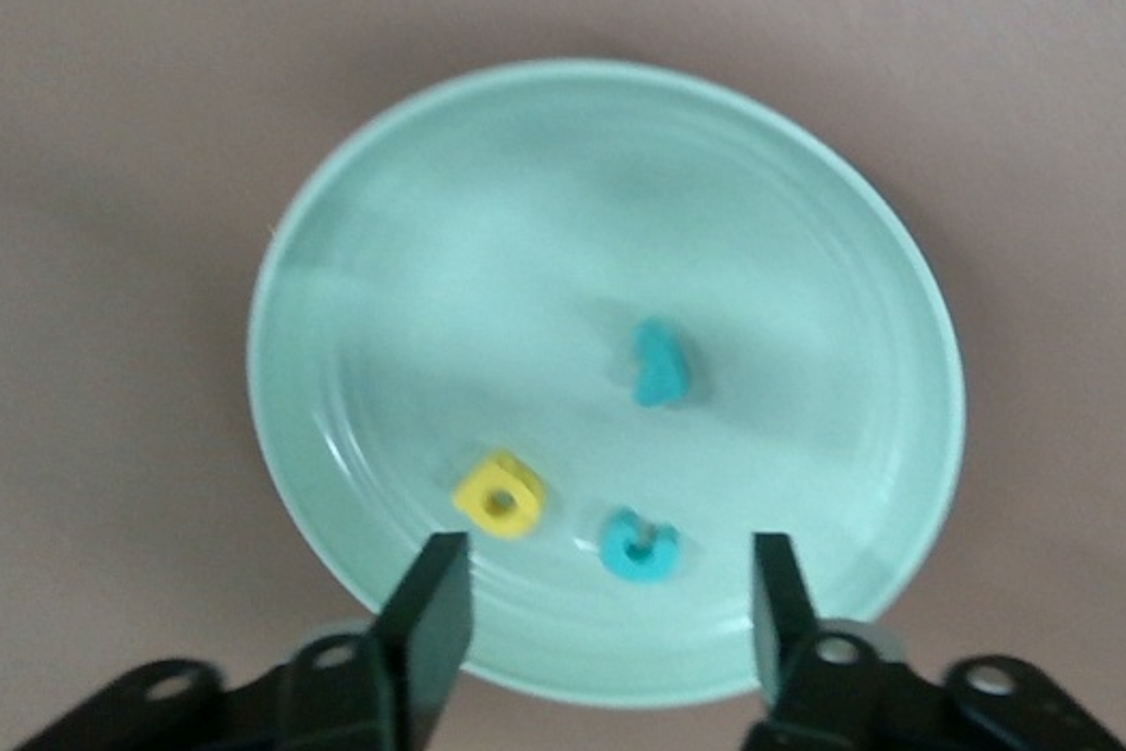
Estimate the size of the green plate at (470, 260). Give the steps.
True span ≈ 19.4 cm
Edges: (249, 383), (961, 383)
Apparent span = 961 - 249 = 712 px
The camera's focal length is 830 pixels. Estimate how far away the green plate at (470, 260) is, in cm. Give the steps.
Distance = focal length · true span / apparent span = 830 · 19.4 / 712 = 22.6 cm
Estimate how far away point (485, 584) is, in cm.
27.1
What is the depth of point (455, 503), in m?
0.262
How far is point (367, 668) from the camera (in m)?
0.111
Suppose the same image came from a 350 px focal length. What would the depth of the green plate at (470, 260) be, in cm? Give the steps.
Distance = focal length · true span / apparent span = 350 · 19.4 / 712 = 9.5 cm
